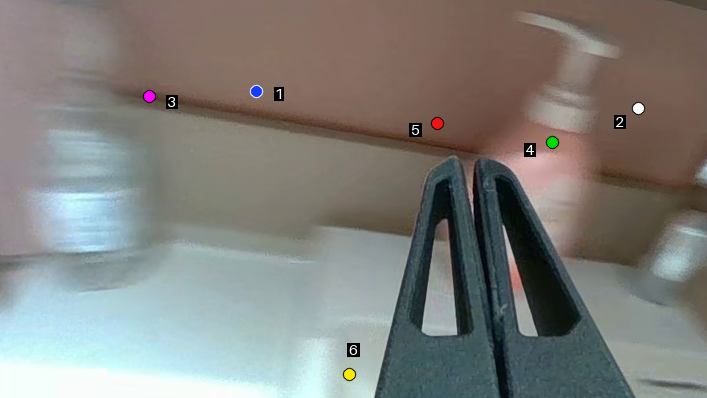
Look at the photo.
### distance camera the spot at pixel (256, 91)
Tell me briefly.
0.437 metres, roughly.

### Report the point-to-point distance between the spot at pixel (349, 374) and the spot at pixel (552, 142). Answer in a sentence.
I get 0.224 metres.

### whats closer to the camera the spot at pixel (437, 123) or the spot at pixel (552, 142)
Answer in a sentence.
The spot at pixel (552, 142) is nearer the lens.

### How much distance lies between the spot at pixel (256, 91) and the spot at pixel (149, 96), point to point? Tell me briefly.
About 0.085 metres, straight-line.

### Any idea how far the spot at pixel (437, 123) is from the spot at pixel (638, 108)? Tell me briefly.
Approximately 0.169 metres.

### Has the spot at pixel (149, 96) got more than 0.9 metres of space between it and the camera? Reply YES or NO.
NO

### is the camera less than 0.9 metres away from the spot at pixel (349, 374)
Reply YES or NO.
YES

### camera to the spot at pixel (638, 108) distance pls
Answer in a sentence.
That's 0.417 metres.

